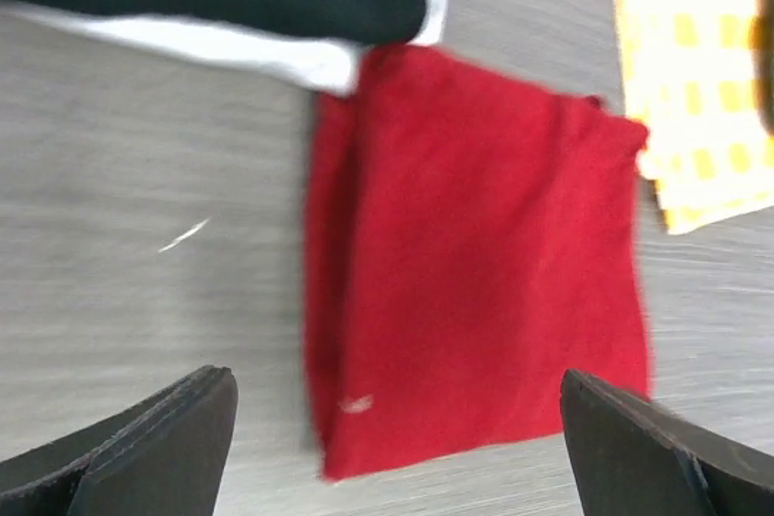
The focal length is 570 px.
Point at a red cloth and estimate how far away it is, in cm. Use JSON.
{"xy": [471, 203], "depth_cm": 28.2}
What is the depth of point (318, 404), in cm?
28.0
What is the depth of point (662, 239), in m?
0.43
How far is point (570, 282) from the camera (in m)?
0.33
